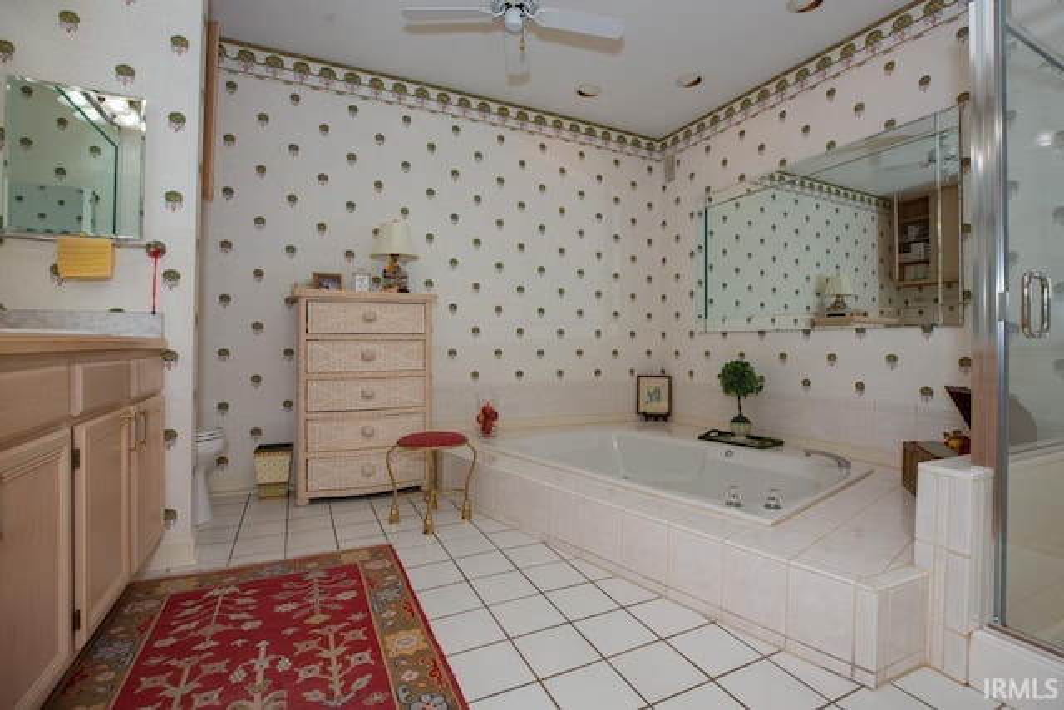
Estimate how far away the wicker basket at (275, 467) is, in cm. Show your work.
Opposite edges: (272, 444), (272, 497)
True size ≈ 32.0 cm
Size in pixels = 497 − 444 = 53 px
Focal length ≈ 500 px
Depth = focal length × true size / size in pixels = 500 × 32.0 / 53 = 301.9 cm
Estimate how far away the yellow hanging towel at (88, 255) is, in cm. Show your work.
Opposite edges: (55, 258), (115, 258)
True size ≈ 23.3 cm
Size in pixels = 115 − 55 = 60 px
Depth = focal length × true size / size in pixels = 500 × 23.3 / 60 = 194.2 cm
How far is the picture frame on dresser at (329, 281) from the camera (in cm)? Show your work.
Opposite edges: (311, 280), (343, 282)
True size ≈ 19.9 cm
Size in pixels = √((343 − 311)² + (282 − 280)²) = 32 px
Depth = focal length × true size / size in pixels = 500 × 19.9 / 32 = 310.9 cm
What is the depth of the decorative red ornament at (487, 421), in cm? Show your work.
Opposite edges: (490, 402), (483, 437)
True size ≈ 23.8 cm
Size in pixels = √((490 − 483)² + (437 − 402)²) = 36 px
Depth = focal length × true size / size in pixels = 500 × 23.8 / 36 = 330.6 cm
